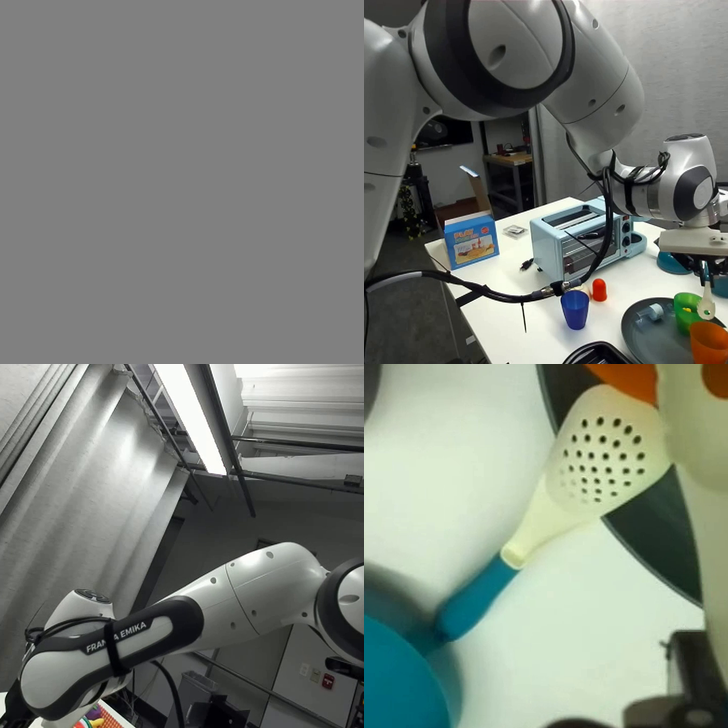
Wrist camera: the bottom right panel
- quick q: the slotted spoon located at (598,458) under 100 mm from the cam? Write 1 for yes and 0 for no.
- 0
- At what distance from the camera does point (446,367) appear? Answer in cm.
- Close to 32.2 cm.
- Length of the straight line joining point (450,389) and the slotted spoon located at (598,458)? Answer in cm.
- Just about 8.3 cm.
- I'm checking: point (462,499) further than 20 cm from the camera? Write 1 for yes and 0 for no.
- 1
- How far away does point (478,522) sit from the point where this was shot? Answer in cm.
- The depth is 35.0 cm.
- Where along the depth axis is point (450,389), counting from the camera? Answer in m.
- 0.326 m, roughly.
